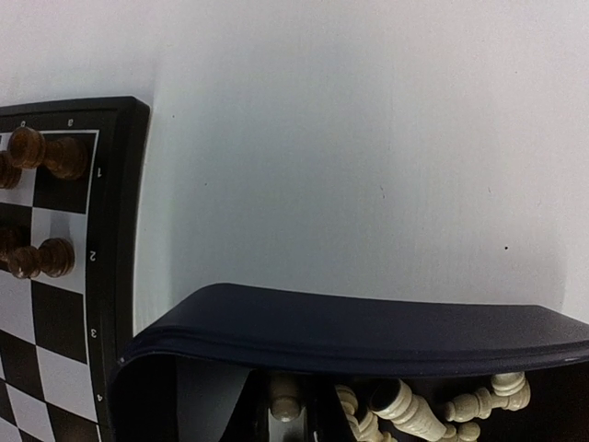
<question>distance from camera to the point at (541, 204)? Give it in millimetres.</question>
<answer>approx. 117 mm</answer>
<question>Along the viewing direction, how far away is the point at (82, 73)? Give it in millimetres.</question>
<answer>approx. 119 mm</answer>
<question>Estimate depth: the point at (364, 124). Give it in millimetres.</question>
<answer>approx. 118 mm</answer>
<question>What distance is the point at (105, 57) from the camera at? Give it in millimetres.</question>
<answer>approx. 119 mm</answer>
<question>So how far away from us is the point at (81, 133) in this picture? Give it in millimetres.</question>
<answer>approx. 104 mm</answer>
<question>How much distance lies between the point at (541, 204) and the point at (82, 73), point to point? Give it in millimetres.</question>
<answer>approx. 229 mm</answer>
